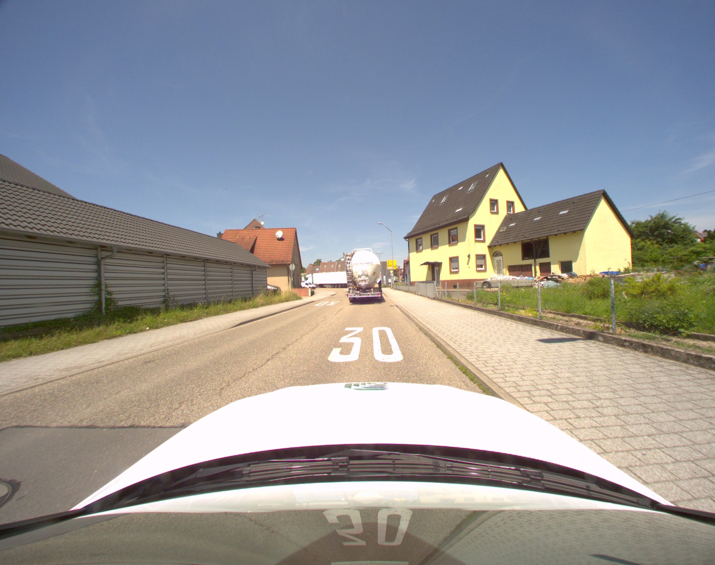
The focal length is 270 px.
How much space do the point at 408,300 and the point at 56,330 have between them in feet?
55.0

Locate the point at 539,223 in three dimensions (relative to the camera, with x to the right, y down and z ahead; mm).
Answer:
(14766, -4733, 22365)

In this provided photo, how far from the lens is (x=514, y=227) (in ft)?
80.9

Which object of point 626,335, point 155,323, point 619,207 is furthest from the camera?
point 619,207

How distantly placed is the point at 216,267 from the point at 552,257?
78.8 ft

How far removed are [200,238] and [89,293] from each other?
923 cm

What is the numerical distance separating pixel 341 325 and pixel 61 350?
715 cm

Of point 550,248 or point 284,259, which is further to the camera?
point 284,259

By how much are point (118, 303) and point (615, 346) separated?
45.7 ft

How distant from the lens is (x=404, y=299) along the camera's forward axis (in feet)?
66.5

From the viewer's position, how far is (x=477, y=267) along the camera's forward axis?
27933mm

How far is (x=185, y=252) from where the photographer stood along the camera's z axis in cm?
1290

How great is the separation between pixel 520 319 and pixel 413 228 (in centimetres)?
2832

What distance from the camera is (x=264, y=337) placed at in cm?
768

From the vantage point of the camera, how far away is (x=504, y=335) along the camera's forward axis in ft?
20.0

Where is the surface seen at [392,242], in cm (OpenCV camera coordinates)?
(419, -541, 3771)

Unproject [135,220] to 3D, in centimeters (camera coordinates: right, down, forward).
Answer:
(-1084, -283, 1276)

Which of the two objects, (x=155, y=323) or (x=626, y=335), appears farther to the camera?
(x=155, y=323)

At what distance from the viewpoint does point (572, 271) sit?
19297 millimetres

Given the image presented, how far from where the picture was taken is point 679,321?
5201mm

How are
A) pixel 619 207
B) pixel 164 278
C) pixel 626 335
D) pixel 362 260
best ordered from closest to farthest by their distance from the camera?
pixel 626 335 → pixel 164 278 → pixel 362 260 → pixel 619 207

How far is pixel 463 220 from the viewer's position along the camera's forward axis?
25.0 m

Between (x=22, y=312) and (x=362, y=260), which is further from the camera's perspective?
(x=362, y=260)
